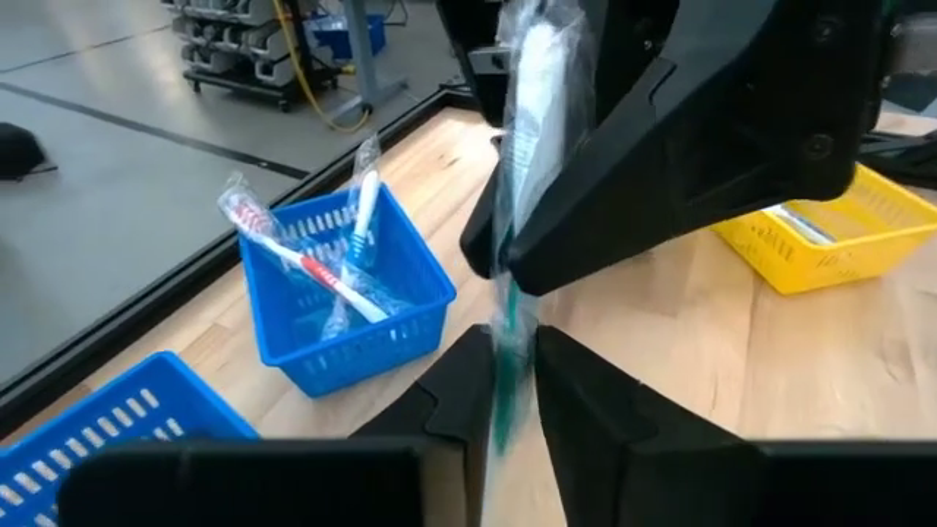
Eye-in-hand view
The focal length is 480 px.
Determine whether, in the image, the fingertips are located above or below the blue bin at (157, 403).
above
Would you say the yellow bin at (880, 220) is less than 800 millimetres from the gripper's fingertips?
yes
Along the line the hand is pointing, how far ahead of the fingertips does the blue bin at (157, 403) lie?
12.0 centimetres
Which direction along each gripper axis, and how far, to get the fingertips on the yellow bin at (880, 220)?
right by 29.7 centimetres, then down by 3.1 centimetres, then forward by 24.9 centimetres
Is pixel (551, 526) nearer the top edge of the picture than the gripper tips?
no
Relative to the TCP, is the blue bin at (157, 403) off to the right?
no
